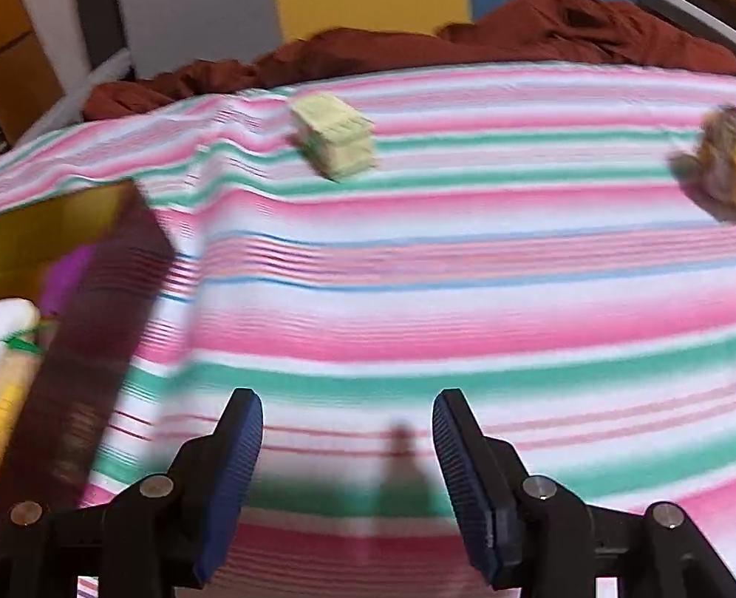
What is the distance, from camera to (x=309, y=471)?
0.493ft

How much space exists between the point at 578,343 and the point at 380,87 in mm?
279

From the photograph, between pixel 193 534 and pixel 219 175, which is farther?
pixel 219 175

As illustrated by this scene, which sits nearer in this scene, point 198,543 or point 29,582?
point 29,582

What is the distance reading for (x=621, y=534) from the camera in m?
0.068

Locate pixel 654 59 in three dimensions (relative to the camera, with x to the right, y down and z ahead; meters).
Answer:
(0.392, -0.314, 0.459)

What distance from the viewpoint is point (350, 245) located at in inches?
8.91

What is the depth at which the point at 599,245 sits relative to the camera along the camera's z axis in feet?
0.672

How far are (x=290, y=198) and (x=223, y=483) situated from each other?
202 mm

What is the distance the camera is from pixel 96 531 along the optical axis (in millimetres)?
65

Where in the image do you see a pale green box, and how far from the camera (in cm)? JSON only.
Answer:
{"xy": [335, 136], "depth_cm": 24.6}

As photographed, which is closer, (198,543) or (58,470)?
(198,543)

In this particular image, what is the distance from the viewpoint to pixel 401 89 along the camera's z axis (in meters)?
0.345

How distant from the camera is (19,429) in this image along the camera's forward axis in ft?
0.393

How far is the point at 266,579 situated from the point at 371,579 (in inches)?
1.34

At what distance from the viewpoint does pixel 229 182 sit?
26.2cm

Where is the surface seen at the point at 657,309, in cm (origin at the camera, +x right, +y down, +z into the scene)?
(13.0, 0.6, 17.5)

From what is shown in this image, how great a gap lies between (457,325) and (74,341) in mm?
158
